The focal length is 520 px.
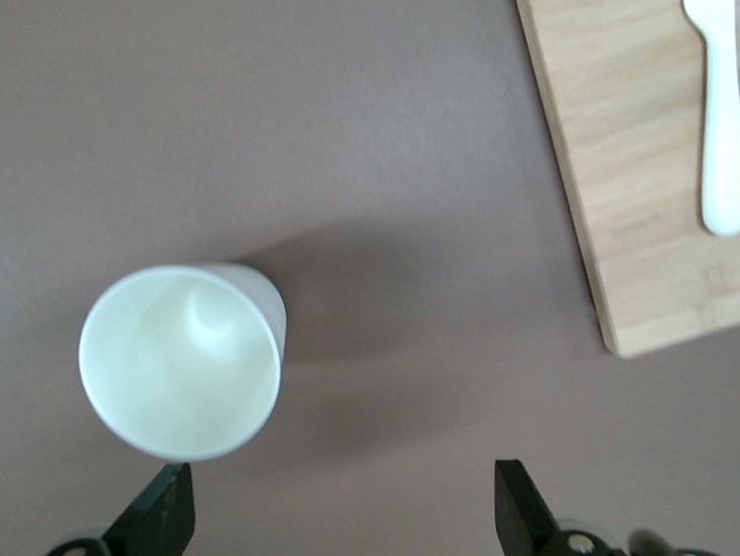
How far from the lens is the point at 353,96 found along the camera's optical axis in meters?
0.26

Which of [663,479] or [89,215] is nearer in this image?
[89,215]

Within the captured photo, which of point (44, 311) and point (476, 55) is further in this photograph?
point (44, 311)

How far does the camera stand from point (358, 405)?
0.28m

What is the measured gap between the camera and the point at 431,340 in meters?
0.28

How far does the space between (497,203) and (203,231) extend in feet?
0.50

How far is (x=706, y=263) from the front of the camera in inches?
9.99

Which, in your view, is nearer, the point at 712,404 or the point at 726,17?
the point at 726,17

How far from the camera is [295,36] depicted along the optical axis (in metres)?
0.25

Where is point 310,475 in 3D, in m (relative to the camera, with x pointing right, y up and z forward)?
(-0.033, -0.111, 0.288)

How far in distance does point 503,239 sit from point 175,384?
6.94 inches

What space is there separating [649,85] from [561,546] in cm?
22.1

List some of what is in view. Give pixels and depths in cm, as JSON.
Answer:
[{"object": "white knife", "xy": [722, 122], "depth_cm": 24.0}, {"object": "wooden cutting board", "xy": [641, 159], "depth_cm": 24.6}]

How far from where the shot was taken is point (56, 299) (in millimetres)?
272

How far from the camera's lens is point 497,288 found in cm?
27.2

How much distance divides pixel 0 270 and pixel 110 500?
14.0cm

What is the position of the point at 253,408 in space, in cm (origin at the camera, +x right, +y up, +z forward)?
(-4.9, -5.5, 21.6)

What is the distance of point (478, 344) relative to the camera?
276 mm
